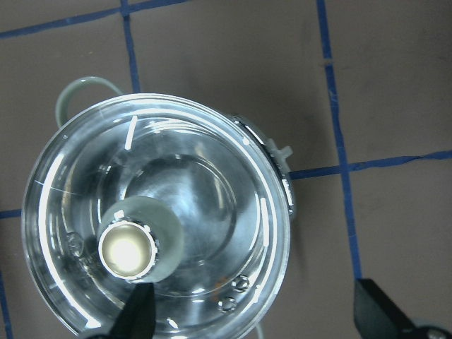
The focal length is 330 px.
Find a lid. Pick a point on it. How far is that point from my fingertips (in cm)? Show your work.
Where the fingertips would meet: at (251, 287), depth ≈ 16.0 cm
Lid: at (165, 148), depth ≈ 35.0 cm
Forward = object depth - fingertip depth = 35.0 - 16.0 = 19.0 cm
Right of the fingertips ≈ -7.8 cm
Down from the fingertips ≈ -8.0 cm
Straight-line distance = √(forward² + right² + down²) = √(19.0² + (-7.8)² + (-8.0)²) = 22.0 cm
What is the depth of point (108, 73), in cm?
42.1
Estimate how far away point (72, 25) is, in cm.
42.3
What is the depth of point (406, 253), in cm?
39.6
